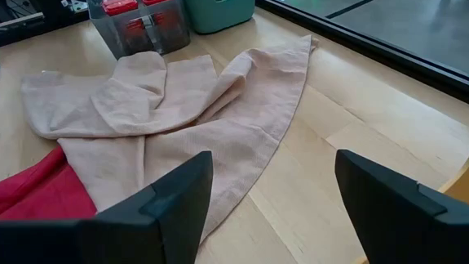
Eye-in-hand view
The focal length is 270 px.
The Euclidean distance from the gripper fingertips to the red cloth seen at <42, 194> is 25.4 cm.
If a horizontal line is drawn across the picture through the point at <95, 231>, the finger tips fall above it.
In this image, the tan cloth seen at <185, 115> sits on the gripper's left.
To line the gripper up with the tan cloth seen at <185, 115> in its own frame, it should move 8.5 cm left and 4.8 cm down.
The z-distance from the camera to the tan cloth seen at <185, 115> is 30.0 cm.
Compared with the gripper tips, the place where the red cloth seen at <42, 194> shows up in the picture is lower.
